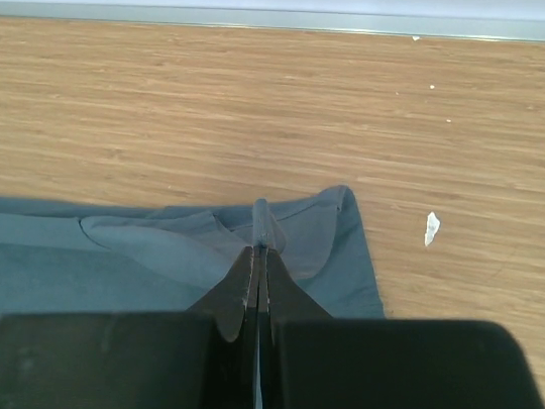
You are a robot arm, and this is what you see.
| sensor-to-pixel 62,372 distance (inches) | 1.2 |
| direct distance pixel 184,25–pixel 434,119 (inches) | 11.3 |
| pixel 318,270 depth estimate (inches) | 12.8 |
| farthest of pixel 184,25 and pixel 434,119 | pixel 184,25 |
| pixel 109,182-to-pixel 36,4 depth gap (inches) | 4.7 |
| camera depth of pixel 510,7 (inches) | 14.7 |
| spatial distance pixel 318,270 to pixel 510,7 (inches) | 12.0 |
